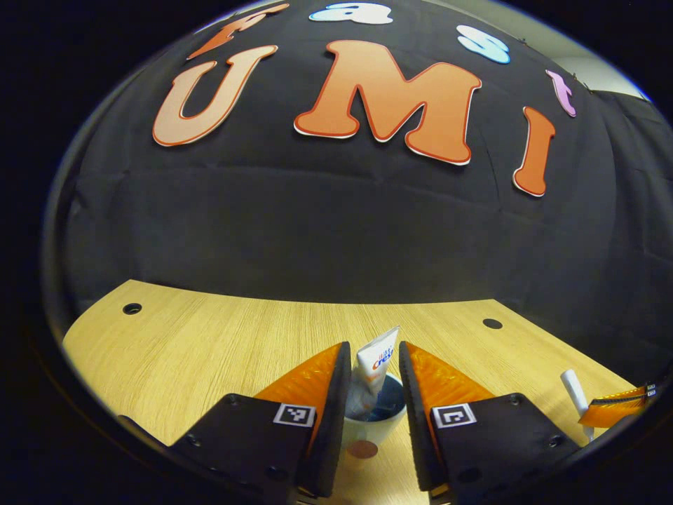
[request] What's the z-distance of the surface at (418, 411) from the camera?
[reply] Somewhere near 6.7 centimeters.
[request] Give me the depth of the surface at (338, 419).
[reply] Somewhere near 7.2 centimeters.
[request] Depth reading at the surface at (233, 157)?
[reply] About 29.2 centimeters from the camera.
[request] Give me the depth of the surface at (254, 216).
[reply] It's 32.4 centimeters away.
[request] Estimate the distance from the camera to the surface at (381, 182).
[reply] Looks like 32.4 centimeters.
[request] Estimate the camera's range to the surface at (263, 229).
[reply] 33.2 centimeters.
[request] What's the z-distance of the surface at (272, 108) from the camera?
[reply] About 26.9 centimeters.
